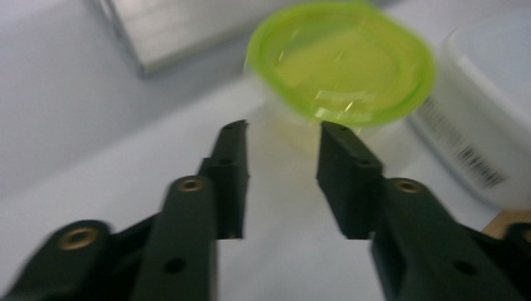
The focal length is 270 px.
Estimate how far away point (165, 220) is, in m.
0.06
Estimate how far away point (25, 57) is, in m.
0.23
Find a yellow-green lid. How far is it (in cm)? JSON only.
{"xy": [343, 64], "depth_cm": 16.6}
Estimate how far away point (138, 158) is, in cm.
18.5
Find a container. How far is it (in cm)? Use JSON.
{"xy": [472, 119], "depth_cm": 15.6}
